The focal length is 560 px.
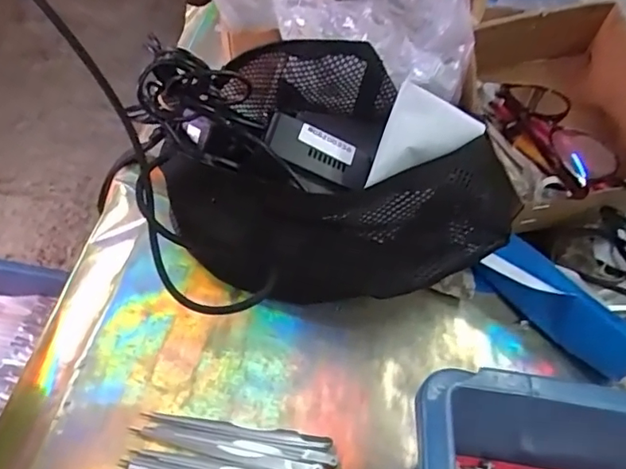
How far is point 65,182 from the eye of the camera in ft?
4.04

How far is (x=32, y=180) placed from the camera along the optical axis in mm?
1256

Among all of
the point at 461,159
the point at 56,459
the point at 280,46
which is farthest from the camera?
the point at 280,46

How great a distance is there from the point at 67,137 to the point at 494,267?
4.049 ft

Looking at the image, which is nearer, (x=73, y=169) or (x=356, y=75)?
(x=356, y=75)

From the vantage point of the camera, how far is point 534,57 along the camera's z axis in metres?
0.48

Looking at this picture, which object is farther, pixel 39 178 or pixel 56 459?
pixel 39 178

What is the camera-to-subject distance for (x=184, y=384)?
33.9 cm

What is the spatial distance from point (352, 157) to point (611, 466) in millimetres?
239

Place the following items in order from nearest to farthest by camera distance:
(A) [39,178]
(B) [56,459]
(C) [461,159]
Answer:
(B) [56,459] → (C) [461,159] → (A) [39,178]

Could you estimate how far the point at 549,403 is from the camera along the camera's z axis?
0.927 feet

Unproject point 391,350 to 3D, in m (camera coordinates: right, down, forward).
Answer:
(0.052, 0.077, 0.376)

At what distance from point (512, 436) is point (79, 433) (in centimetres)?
23.9

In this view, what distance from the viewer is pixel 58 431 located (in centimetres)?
30.9

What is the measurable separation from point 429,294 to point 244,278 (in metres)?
0.13

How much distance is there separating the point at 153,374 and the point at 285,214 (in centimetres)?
12.9

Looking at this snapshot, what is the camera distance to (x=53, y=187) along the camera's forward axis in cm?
122.8

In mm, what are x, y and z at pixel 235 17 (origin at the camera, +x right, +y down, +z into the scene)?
(-83, -232, 597)

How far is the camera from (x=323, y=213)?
35.2cm

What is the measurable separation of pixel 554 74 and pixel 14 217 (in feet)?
3.51

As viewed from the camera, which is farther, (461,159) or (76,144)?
(76,144)

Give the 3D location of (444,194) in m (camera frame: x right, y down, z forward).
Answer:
(0.081, -0.025, 0.353)

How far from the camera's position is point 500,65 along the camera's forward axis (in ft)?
1.59
